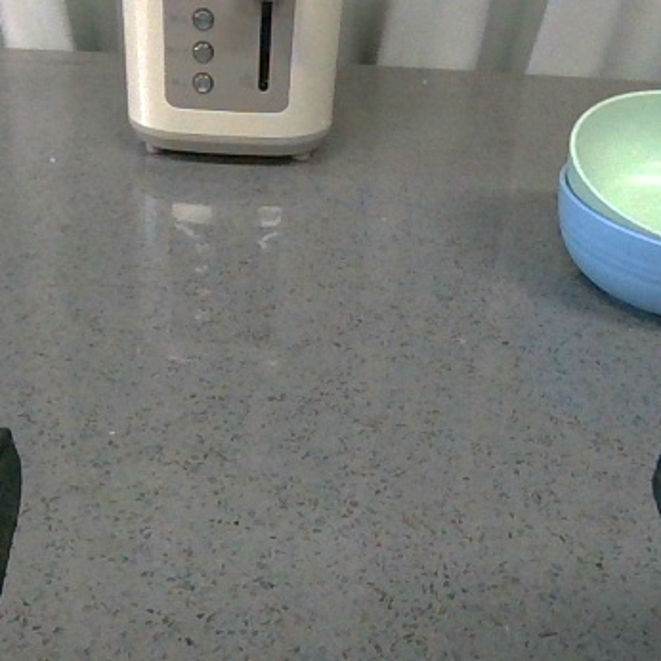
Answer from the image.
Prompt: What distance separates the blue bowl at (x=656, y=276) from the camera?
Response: about 36.5 cm

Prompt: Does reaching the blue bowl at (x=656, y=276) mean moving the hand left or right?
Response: right

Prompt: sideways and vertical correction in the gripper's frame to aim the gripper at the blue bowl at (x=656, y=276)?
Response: right 18.3 cm, then down 10.4 cm

